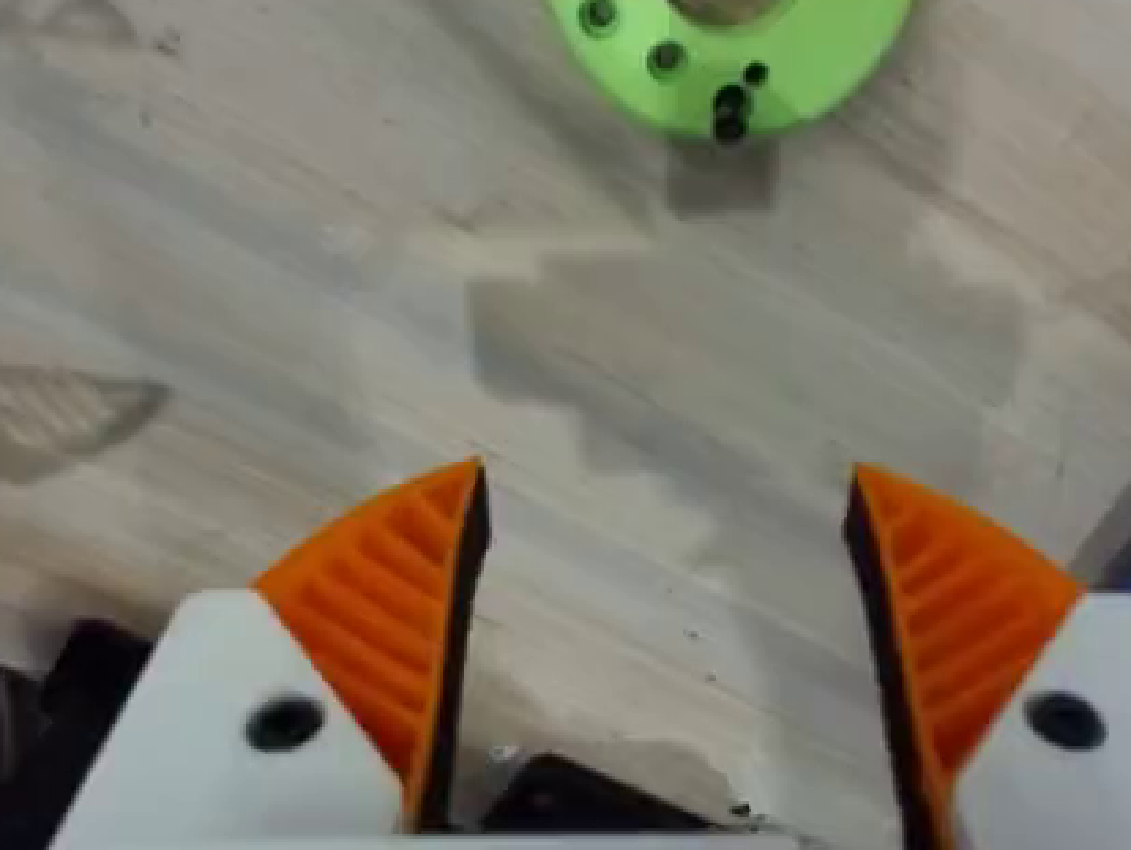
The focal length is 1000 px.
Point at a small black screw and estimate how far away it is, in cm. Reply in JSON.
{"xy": [285, 722], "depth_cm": 13.0}
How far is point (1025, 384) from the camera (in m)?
0.307
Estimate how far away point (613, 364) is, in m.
0.304
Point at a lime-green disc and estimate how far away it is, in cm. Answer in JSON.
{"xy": [788, 61], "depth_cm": 24.1}
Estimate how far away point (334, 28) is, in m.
0.255
